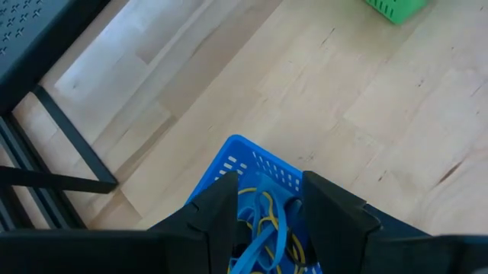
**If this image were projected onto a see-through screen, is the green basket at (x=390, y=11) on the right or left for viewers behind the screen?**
Left

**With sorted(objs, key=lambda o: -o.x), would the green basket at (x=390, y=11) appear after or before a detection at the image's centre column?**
Before

